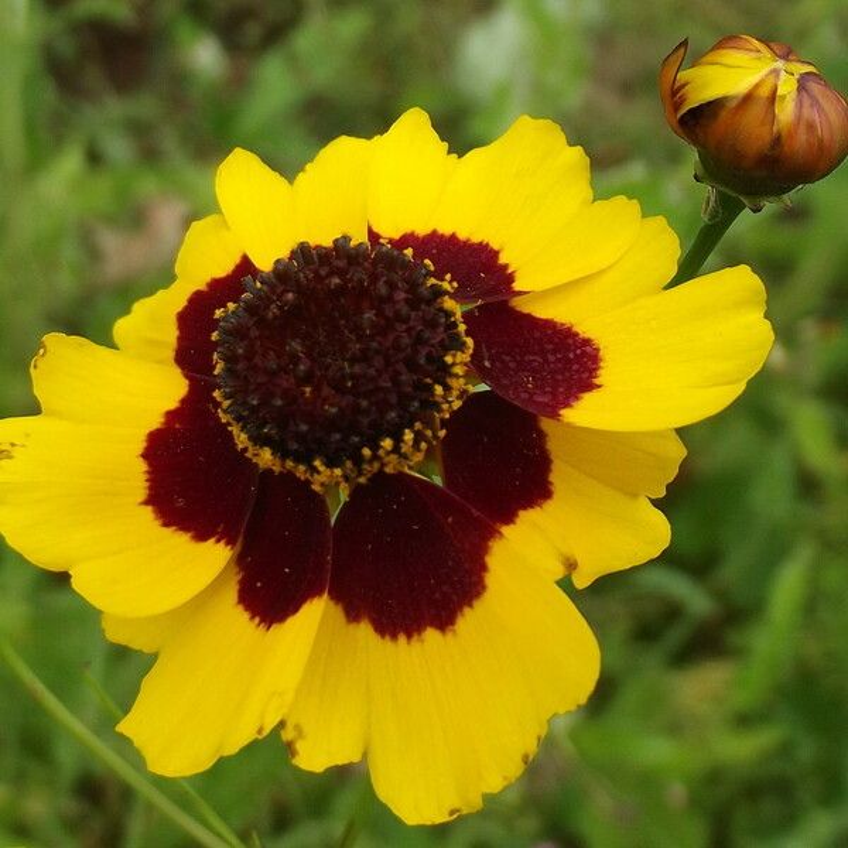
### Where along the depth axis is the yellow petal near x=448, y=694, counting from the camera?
Its depth is about 7.3 cm.

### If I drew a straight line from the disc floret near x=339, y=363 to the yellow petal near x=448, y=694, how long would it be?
Roughly 1.3 cm in a straight line.

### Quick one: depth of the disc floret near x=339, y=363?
I'd estimate 7.3 cm.

